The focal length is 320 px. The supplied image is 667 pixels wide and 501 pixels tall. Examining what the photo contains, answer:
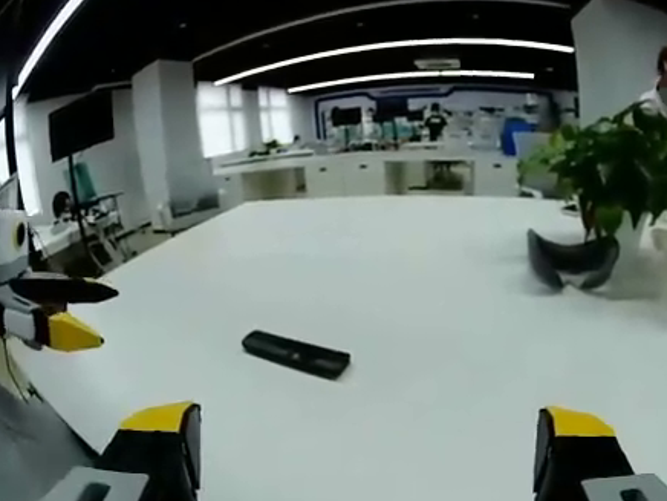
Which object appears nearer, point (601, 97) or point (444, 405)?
point (444, 405)

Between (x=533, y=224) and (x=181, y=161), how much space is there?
102.99 inches

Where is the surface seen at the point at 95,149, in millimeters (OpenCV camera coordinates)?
(-2457, -1008, 2518)

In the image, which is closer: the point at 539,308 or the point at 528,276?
the point at 539,308

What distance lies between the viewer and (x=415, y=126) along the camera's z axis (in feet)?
12.33

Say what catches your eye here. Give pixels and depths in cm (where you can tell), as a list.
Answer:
- remote [296, 351]: 38.7 cm
- white fan grille [13, 449]
- potted green plant [621, 169]: 34.0 cm

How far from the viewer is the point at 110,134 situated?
1.60 m

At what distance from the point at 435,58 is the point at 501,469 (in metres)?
4.49

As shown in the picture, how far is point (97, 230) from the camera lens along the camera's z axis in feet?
6.14

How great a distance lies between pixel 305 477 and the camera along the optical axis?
0.23 metres

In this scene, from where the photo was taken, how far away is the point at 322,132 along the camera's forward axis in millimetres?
4376

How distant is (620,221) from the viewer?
0.36m

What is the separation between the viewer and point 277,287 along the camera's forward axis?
585mm

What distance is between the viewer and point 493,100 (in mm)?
3760

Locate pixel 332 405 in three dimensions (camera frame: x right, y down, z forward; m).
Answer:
(-0.003, 0.164, 0.316)

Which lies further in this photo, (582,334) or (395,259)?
(395,259)

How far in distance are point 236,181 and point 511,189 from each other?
2167mm

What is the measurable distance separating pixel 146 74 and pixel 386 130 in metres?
2.85
